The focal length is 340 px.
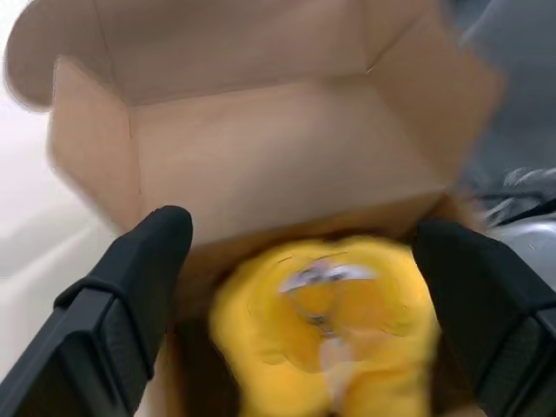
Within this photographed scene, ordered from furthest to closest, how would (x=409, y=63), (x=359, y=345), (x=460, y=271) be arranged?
1. (x=409, y=63)
2. (x=359, y=345)
3. (x=460, y=271)

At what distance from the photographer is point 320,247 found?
0.559 ft

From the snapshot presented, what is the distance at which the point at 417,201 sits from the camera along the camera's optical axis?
0.659ft

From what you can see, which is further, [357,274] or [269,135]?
[269,135]

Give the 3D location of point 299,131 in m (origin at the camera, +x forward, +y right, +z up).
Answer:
(0.225, 0.014, 0.052)

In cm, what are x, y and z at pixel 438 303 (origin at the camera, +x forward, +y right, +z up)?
(8.8, 4.2, -2.4)

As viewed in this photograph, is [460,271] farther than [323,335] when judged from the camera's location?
No

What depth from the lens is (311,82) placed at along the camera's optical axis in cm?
25.6

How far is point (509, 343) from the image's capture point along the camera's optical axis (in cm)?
6.5

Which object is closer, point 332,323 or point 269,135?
point 332,323

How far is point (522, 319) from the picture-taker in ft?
0.203

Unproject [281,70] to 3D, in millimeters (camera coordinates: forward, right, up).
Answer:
(250, 3, 103)

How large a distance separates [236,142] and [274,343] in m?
0.124

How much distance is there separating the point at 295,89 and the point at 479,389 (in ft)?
0.732

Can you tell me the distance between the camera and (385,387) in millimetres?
143

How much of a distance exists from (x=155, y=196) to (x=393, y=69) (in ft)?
0.591

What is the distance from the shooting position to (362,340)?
148mm

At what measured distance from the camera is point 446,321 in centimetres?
8.4

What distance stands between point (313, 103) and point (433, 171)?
0.310ft

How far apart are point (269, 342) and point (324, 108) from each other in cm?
16.4

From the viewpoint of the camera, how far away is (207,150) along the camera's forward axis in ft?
0.695

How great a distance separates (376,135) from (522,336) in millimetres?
181

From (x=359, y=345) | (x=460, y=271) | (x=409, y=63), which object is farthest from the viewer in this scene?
(x=409, y=63)
